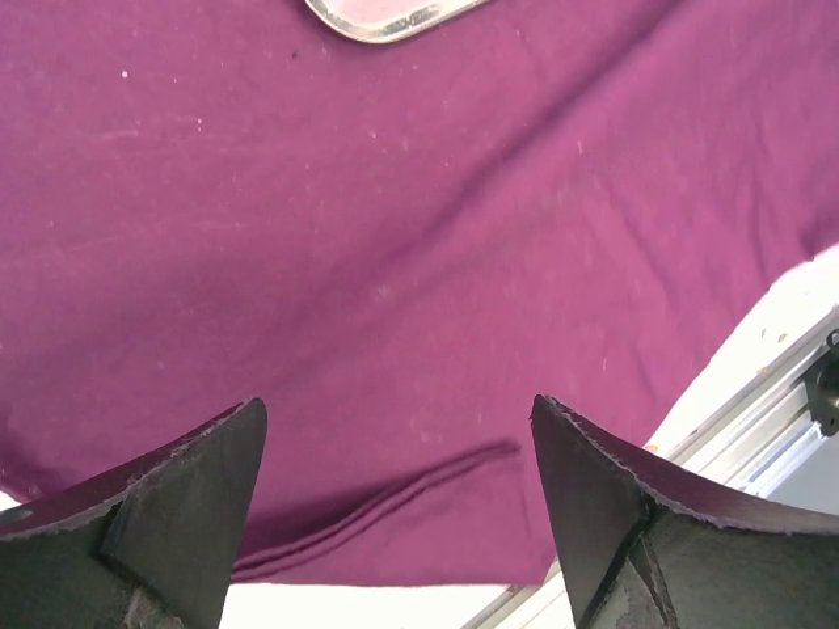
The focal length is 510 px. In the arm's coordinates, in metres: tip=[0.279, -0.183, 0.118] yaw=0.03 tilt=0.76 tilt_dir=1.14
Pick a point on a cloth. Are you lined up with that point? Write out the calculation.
Cloth: at (514, 203)
Spot straight below the gripper: (323, 333)
Error right in the picture ≈ 0.105 m
Error up in the picture ≈ 0.063 m
Picture right, in the arm's axes = (cos(yaw), sin(yaw)) = (cos(0.03), sin(0.03)) = (1.000, 0.030)
Picture up, in the arm's axes = (-sin(yaw), cos(yaw)) = (-0.030, 1.000)
Move = error right * picture right + error up * picture up = 0.105 * (1.000, 0.030) + 0.063 * (-0.030, 1.000) = (0.103, 0.066) m
Goal = tip + move = (0.279, -0.183) + (0.103, 0.066) = (0.382, -0.117) m
Distance to move = sqrt(0.103^2 + 0.066^2) = 0.122 m
Lined up (within 0.02 m)? 0.122 >= 0.02, so no
